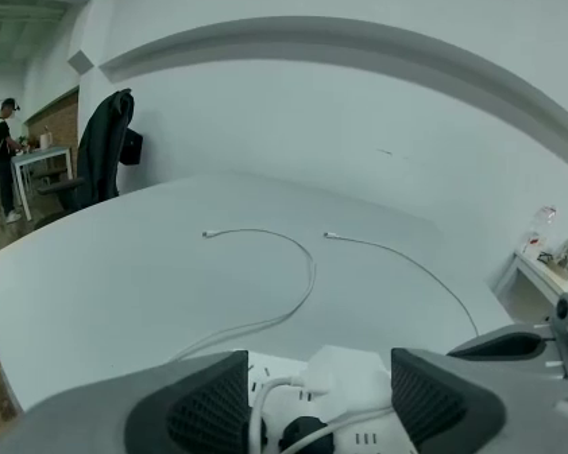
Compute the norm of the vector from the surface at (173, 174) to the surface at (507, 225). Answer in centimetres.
205.6 centimetres.
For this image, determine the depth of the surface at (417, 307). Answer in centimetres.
26.0 centimetres.
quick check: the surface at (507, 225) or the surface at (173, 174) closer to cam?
The surface at (507, 225).
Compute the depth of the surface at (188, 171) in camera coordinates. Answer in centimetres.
134.9 centimetres.
